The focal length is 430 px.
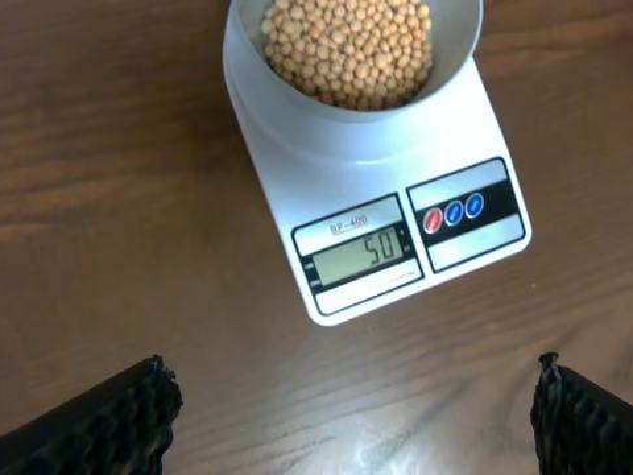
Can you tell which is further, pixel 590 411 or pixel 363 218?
pixel 363 218

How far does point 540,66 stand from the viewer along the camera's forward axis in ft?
0.950

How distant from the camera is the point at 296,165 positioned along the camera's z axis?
0.813 feet

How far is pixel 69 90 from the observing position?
0.271m

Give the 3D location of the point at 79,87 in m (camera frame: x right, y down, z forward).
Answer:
(-0.141, -0.090, 0.271)

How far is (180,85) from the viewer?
0.274 m

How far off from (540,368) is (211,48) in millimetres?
299

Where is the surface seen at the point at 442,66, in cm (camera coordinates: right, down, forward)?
(6.8, -9.3, 22.6)

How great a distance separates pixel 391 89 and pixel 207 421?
218 millimetres

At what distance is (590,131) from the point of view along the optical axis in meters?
0.288

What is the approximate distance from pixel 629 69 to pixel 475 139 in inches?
5.98

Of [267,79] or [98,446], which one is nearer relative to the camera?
[98,446]

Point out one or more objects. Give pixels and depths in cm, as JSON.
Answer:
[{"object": "scale", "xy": [369, 198], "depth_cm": 25.3}, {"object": "display", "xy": [359, 251], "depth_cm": 25.3}]

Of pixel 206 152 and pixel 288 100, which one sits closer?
pixel 288 100

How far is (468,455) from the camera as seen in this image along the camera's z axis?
0.265 meters

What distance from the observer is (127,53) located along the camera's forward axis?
27.4cm

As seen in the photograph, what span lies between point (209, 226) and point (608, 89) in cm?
29.7

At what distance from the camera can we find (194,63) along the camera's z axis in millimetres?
276
